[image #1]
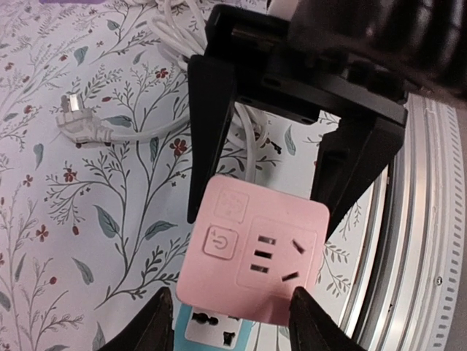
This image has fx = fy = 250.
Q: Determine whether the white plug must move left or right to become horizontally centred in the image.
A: Right.
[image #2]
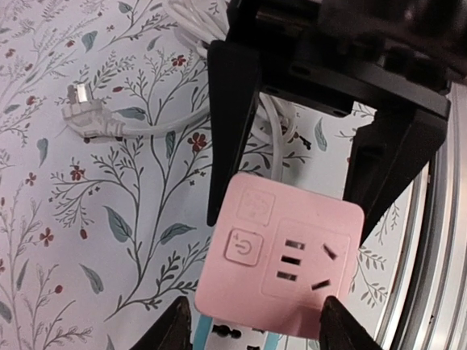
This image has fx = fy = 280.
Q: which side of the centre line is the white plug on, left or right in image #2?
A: Left.
